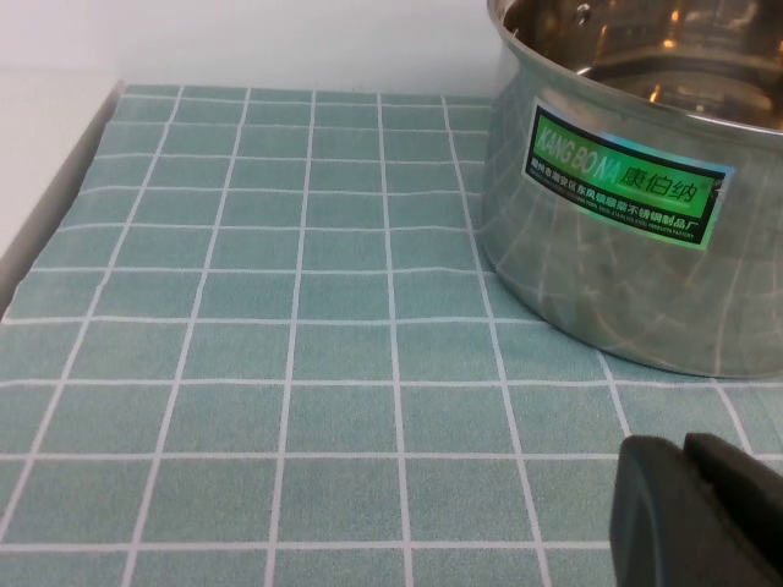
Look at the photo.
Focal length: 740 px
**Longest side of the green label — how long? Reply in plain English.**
close to 8.4 cm

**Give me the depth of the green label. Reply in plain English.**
I'd estimate 30.4 cm.

